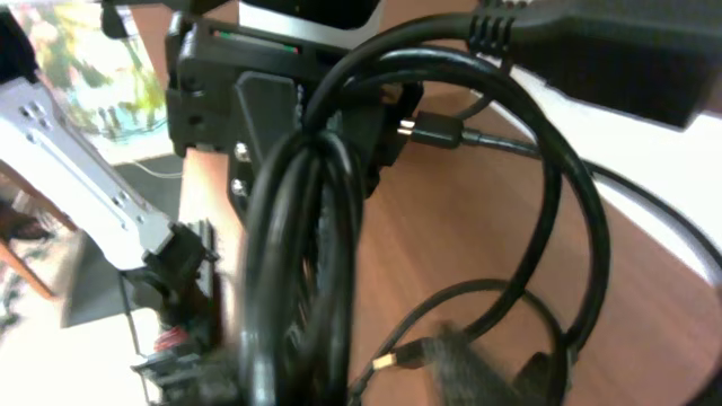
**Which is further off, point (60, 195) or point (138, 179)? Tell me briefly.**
Comparing how far point (60, 195) and point (138, 179) are from the camera, the farther is point (138, 179).

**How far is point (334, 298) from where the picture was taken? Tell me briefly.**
The depth of point (334, 298) is 3.5 inches.

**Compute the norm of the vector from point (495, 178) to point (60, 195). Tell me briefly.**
Point (60, 195) lies at a distance from point (495, 178) of about 27.9 inches.

